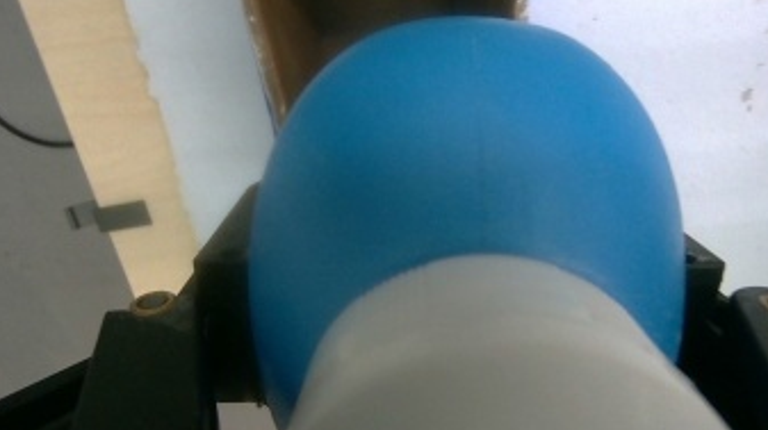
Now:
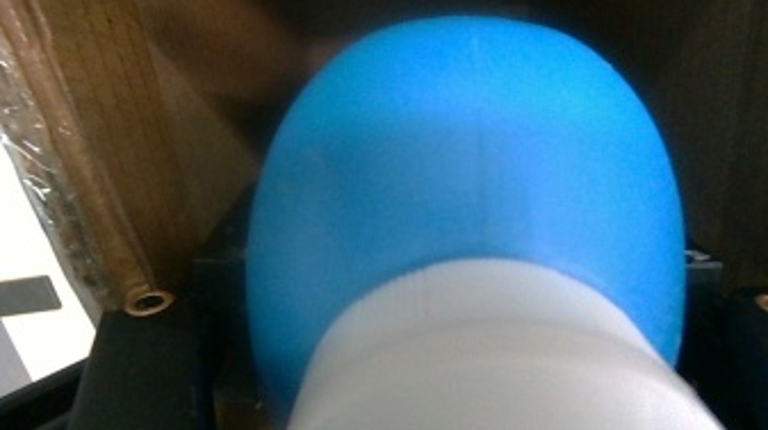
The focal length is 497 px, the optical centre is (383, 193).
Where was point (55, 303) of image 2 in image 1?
[148, 219]
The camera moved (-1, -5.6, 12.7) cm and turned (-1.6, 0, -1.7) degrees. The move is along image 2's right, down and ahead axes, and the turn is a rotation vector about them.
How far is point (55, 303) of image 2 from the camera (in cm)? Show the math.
In image 1: (148, 219)
Lens distortion: small
With the camera's turn undone = (148, 219) rotated by (1.6, 0, 1.7) degrees = (148, 198)
Disparity in y = 198 - 303 = -105 px
Pixels from centre = 198 - 193 = 5 px
Depth = (focal length × move down - pixels from centre × move ahead) / disparity = (497 × (-5.6) - 5 × 12.7) / (-105) = (-2783.2 - 63.5) / (-105) = -2846.7 / (-105) = 27.1 cm
